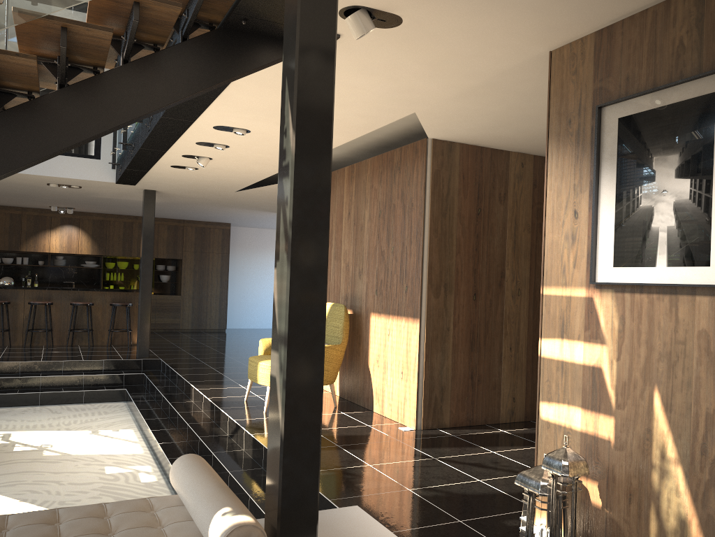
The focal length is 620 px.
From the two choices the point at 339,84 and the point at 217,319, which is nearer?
the point at 339,84

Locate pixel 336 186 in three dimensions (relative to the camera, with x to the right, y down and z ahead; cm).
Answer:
(-26, -110, 752)

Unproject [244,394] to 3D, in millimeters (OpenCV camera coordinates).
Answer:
(-1304, 1351, 7160)

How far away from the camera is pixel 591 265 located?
3.15 metres

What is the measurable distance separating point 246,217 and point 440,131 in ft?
29.2

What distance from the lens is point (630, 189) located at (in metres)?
2.97

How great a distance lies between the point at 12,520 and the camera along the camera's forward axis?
8.34ft

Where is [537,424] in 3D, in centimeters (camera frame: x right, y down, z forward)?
(103, 84, 352)

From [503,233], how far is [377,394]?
2.07 m

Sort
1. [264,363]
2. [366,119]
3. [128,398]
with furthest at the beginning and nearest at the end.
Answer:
[128,398], [264,363], [366,119]

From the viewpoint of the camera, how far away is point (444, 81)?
13.5 ft

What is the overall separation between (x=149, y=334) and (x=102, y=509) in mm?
7568

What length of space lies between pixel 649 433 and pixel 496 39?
2173 millimetres

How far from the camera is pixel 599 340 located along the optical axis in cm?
313

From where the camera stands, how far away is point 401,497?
3885 mm

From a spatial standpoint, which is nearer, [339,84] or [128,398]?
[339,84]

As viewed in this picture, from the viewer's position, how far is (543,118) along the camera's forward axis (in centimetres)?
492

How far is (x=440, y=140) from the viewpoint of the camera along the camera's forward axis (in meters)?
5.77

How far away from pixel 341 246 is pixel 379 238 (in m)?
0.95

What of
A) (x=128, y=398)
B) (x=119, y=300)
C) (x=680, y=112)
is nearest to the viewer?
(x=680, y=112)

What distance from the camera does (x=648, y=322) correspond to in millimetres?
2880

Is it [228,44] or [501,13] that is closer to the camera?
[501,13]

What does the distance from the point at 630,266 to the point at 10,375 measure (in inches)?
343
